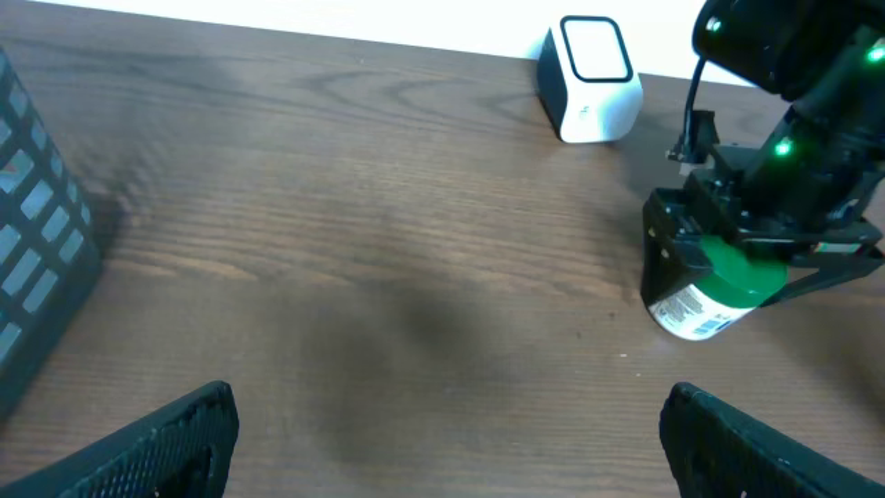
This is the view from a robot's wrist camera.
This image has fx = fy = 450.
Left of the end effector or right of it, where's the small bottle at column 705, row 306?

Right.

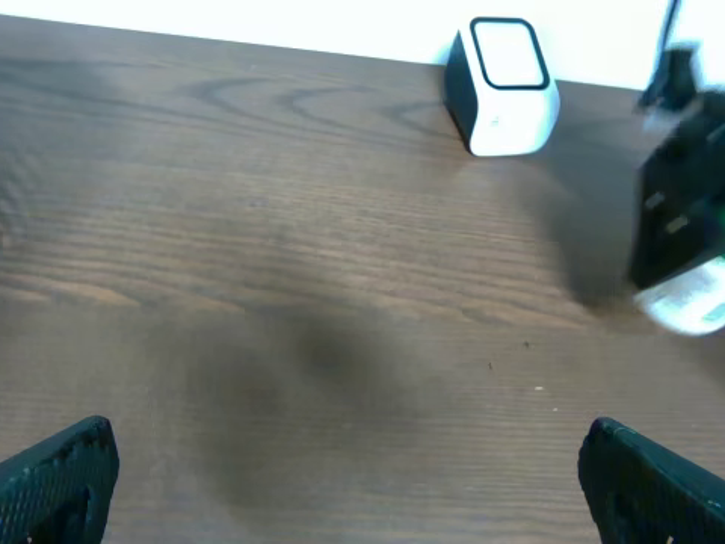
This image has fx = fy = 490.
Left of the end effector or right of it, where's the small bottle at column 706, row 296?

Right.

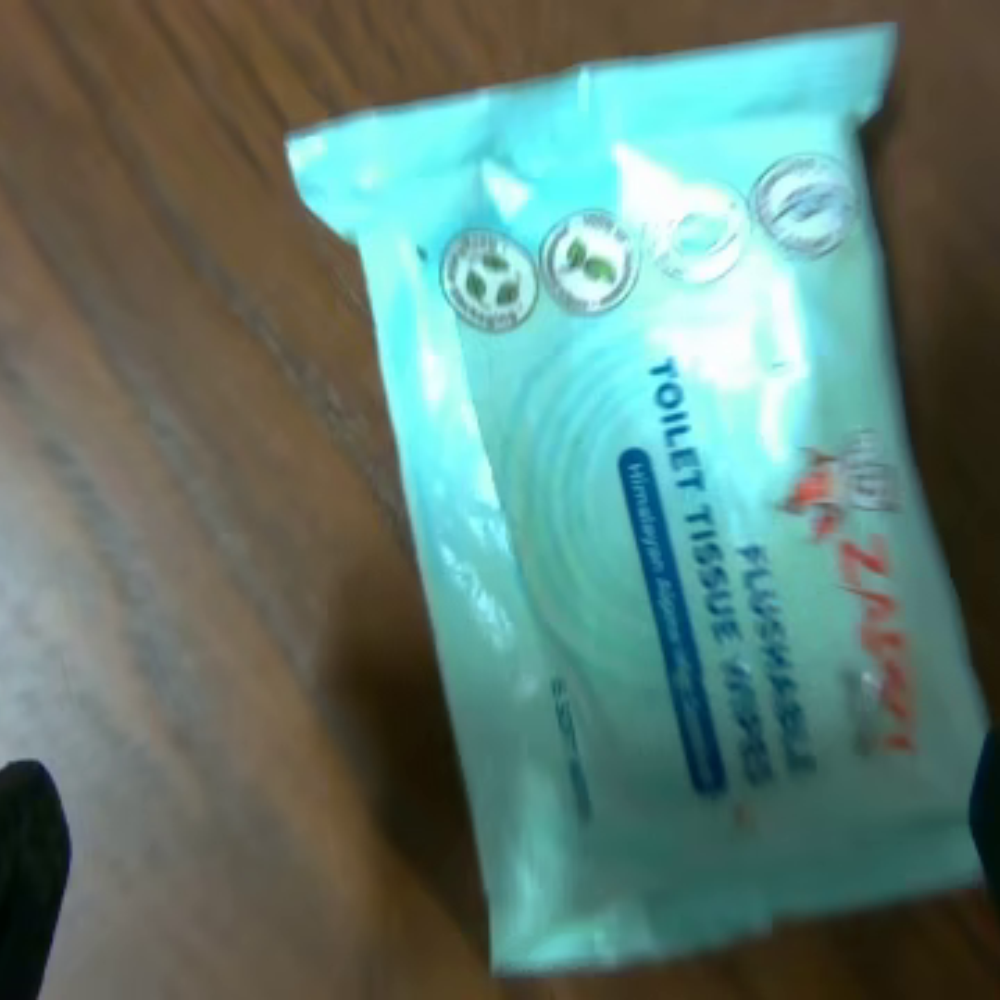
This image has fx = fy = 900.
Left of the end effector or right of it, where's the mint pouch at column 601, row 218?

Right.

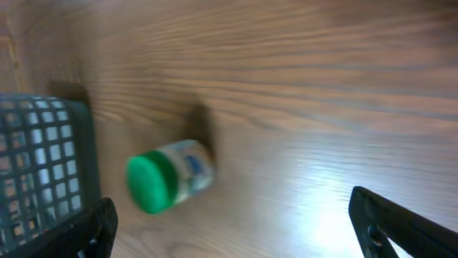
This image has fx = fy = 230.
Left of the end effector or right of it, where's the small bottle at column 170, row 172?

Left.

